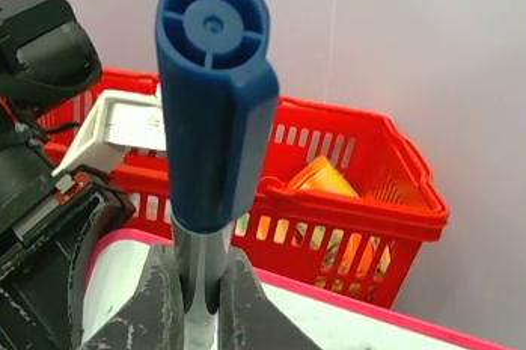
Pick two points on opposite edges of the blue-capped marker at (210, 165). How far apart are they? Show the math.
True span ≈ 1.3 cm
Endpoints: (169, 169), (263, 161)
Apparent span = √((263 − 169)² + (169 − 161)²) = 94 px
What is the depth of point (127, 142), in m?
0.31
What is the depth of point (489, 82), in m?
0.65
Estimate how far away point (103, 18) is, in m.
0.80
